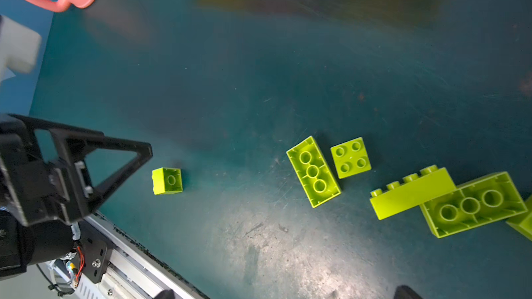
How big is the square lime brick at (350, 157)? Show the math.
True size ≈ 3.3 cm
Edges: (334, 163), (366, 153)
Size in pixels = √((366 − 334)² + (163 − 153)²) = 34 px
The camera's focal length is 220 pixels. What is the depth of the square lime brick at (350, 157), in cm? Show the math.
Depth = focal length × true size / size in pixels = 220 × 3.3 / 34 = 21.4 cm
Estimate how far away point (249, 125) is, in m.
0.289
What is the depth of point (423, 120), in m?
0.221
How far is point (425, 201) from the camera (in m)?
0.202
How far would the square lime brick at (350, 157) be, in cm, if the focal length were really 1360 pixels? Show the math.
Depth = focal length × true size / size in pixels = 1360 × 3.3 / 34 = 132.0 cm
